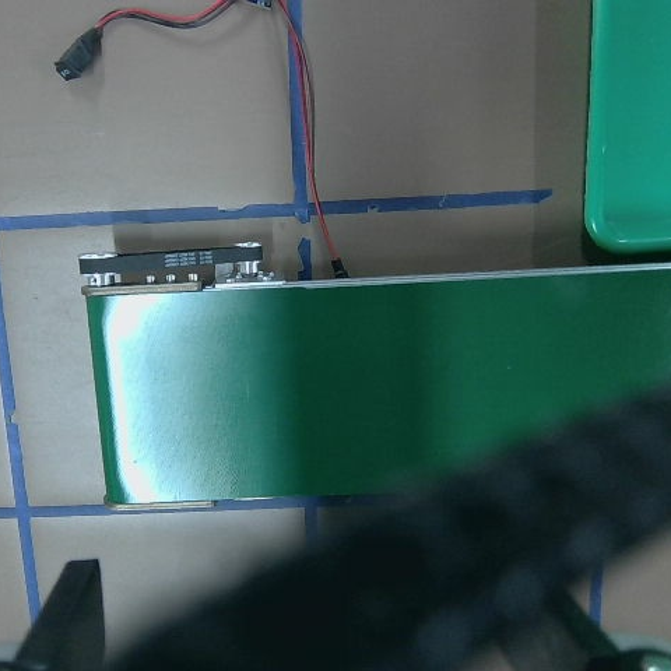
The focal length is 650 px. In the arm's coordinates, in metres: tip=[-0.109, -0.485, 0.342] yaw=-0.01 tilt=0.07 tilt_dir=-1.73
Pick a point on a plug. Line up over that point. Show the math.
Plug: pixel (78, 56)
Spot straight below the gripper: (268, 349)
Offset right in the image ≈ -0.126 m
Offset up in the image ≈ 0.200 m
Image right, in the arm's axes = (cos(yaw), sin(yaw)) = (cos(-0.01), sin(-0.01)) = (1.000, -0.010)
Image up, in the arm's axes = (-sin(yaw), cos(yaw)) = (0.010, 1.000)
Move = offset right × image right + offset up × image up = -0.126 × (1.000, -0.010) + 0.200 × (0.010, 1.000) = (-0.124, 0.201) m
Target = tip + move = (-0.109, -0.485) + (-0.124, 0.201) = (-0.233, -0.284) m
Distance to move = √((-0.124)² + 0.201²) = 0.236 m
Lined up before the move (within 0.02 m)? 0.236 ≥ 0.02, so no
